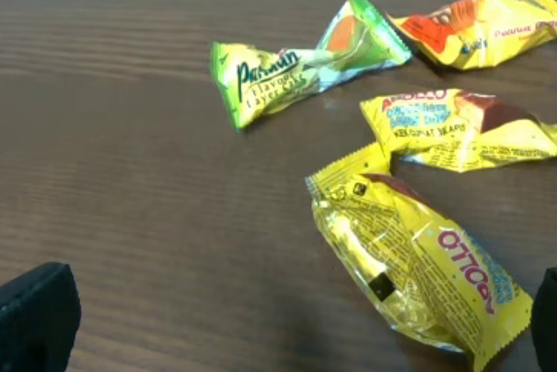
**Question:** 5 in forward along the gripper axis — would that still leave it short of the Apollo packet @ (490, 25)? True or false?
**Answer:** True

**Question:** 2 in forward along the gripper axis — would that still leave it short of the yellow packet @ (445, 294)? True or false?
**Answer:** True

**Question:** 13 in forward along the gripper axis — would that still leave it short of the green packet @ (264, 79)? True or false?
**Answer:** False

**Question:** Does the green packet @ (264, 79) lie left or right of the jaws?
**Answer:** Left

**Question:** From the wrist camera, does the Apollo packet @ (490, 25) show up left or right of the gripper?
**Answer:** Right

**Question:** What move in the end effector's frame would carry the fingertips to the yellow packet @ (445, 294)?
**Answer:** Right 5.9 cm / down 8.0 cm / forward 7.7 cm

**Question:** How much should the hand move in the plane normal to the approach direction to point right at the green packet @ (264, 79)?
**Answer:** Left 2.1 cm / down 3.7 cm

